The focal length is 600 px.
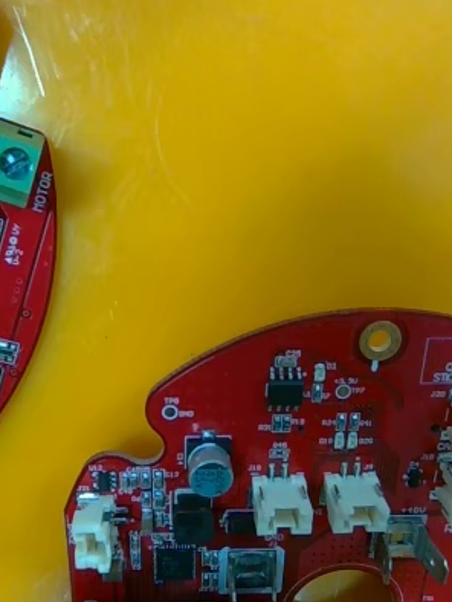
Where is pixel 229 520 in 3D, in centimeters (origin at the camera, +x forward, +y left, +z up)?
(9.3, -0.1, -3.5)

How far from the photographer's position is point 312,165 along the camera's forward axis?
0.317ft

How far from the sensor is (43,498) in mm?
98

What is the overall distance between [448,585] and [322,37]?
0.091 meters

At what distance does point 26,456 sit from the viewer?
3.81 inches

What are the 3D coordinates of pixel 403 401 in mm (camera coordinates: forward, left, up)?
(90, -26, -15)

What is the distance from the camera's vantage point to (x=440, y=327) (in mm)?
87

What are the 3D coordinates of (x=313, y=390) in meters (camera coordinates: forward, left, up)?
(0.089, -0.013, -0.013)

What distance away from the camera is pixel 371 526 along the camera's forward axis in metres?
0.089

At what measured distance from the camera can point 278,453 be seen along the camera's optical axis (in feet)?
0.299

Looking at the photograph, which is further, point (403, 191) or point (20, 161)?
point (403, 191)

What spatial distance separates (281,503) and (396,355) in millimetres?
27

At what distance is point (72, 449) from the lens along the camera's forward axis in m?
0.098

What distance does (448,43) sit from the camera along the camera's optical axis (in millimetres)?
97

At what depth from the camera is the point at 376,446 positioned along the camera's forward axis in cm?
9.2

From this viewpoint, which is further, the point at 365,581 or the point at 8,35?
the point at 365,581

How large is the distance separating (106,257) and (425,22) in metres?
0.061

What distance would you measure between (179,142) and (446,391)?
0.055 meters

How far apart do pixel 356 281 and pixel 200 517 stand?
0.150 feet

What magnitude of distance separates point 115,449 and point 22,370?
0.021 meters

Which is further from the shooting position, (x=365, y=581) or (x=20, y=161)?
(x=365, y=581)
